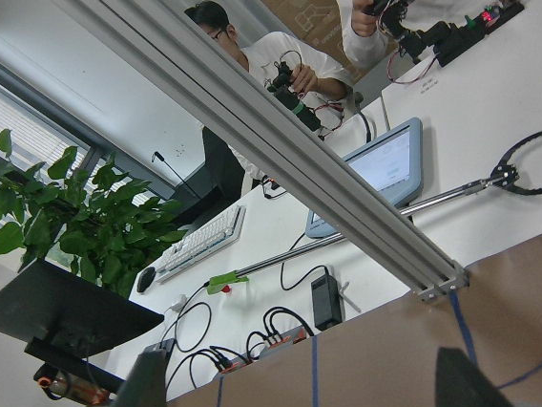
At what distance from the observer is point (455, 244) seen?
0.723 meters

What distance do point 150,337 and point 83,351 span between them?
21.9 cm

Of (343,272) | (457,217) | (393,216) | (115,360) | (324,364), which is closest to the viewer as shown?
(393,216)

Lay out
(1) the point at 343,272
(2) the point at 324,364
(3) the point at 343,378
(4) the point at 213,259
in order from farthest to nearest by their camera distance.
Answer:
(4) the point at 213,259 → (1) the point at 343,272 → (2) the point at 324,364 → (3) the point at 343,378

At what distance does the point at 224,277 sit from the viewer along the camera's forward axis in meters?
1.052

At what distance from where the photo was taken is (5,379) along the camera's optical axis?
2141 millimetres

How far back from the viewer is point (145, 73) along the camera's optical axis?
399 millimetres

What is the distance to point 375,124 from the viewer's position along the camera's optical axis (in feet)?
3.626

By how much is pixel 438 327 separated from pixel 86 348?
0.942 metres

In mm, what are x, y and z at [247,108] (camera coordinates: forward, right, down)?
(424, -22, -91)

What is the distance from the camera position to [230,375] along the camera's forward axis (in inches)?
32.96

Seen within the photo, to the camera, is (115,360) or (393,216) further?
(115,360)

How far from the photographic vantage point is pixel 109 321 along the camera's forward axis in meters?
1.053

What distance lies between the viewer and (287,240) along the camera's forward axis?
1.086 metres

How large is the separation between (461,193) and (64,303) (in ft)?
2.830

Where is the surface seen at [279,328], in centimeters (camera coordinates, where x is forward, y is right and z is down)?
(91.1, 1.7, 25.5)

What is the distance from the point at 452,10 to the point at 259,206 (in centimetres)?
76.8

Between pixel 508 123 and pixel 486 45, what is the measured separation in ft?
0.878

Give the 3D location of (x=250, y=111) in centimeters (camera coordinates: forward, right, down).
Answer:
(42.5, -2.0, -8.9)

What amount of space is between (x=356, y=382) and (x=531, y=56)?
0.678 meters

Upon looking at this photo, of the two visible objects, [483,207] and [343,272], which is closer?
[483,207]

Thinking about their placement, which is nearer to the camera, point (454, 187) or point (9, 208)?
point (454, 187)

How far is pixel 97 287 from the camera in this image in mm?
961
